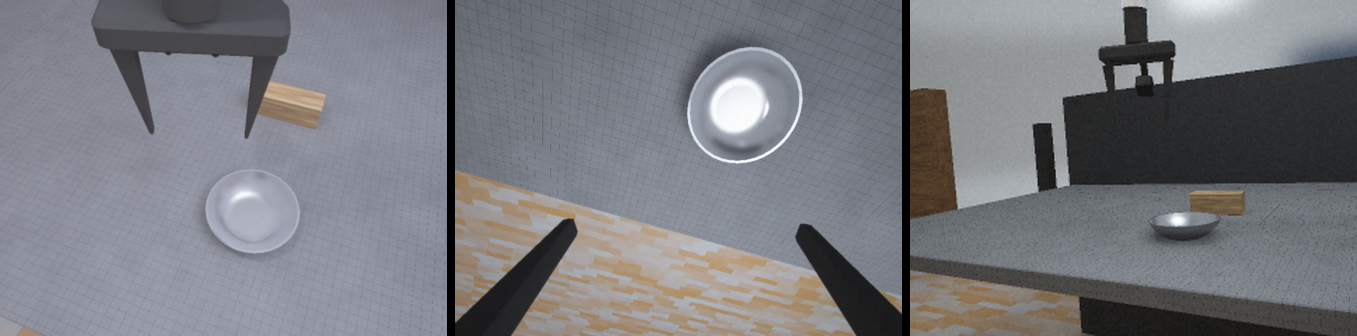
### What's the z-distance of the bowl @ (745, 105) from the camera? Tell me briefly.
Approximately 25.4 cm.

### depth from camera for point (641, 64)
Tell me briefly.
Around 24.3 cm.

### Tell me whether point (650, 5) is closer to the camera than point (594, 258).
Yes

